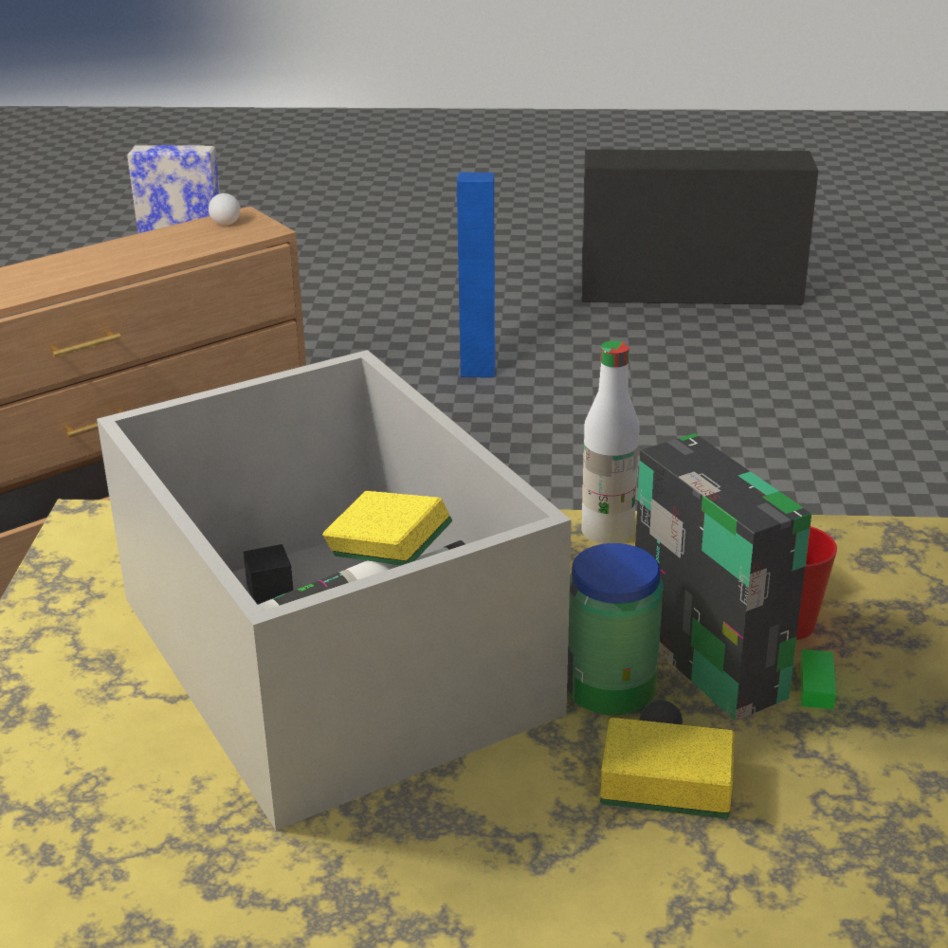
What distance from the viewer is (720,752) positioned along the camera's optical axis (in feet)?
4.232

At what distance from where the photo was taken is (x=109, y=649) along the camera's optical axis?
4.904 ft

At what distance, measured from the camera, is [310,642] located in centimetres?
119.7

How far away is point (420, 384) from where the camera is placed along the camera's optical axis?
3779 millimetres

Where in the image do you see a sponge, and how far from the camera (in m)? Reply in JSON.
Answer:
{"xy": [667, 768], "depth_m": 1.273}

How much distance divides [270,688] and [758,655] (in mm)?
460

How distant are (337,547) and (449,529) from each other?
0.145 meters

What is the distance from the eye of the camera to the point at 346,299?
425.1 cm

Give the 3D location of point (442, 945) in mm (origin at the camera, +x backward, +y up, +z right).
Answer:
(-1159, -373, -25)

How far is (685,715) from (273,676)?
42.2 cm

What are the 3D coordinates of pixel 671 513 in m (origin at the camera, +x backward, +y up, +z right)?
(-1.389, -0.037, 0.187)

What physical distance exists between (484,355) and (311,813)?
2.564m

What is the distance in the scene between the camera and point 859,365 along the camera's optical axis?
12.603 ft

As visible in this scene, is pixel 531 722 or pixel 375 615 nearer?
pixel 375 615

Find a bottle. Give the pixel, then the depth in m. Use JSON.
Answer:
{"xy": [610, 453], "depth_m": 1.592}

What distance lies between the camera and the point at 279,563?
1.544 m

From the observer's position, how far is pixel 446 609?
1.258 meters

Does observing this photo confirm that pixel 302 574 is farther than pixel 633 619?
Yes

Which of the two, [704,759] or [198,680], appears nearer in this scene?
[704,759]
